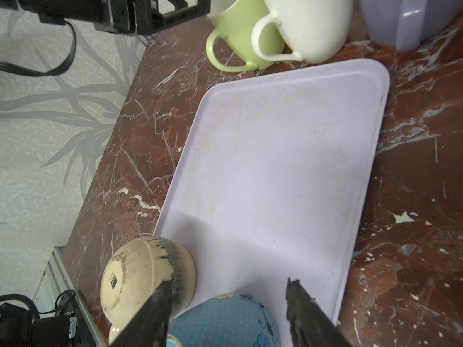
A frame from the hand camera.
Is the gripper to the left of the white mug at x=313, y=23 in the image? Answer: Yes
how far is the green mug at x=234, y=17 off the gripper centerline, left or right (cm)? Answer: Roughly 1.3 centimeters to the right for the green mug at x=234, y=17.
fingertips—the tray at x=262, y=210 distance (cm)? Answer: approx 15.0 centimeters
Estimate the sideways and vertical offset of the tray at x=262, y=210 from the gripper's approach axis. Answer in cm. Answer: The in-plane displacement from the gripper axis to the tray at x=262, y=210 amounts to 4.5 centimeters to the right and 5.3 centimeters down.
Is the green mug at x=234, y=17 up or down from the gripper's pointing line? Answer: For pointing at the green mug at x=234, y=17, the required vertical shift in the gripper's frame is up.
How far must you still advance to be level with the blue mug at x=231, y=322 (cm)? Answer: Roughly 3.2 centimeters ahead of the tips.
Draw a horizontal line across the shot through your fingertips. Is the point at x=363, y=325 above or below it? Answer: In the shot, the point at x=363, y=325 is below the fingertips.
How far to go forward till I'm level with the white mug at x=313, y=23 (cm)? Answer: About 17.9 centimeters, forward only.
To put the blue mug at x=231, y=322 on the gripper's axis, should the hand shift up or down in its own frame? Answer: In the end effector's frame, pointing straight at the blue mug at x=231, y=322 requires the gripper to move down.
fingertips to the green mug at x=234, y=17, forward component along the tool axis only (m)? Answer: Around 0.222 meters to go.
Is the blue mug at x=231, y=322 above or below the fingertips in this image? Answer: In the image, the blue mug at x=231, y=322 is below the fingertips.
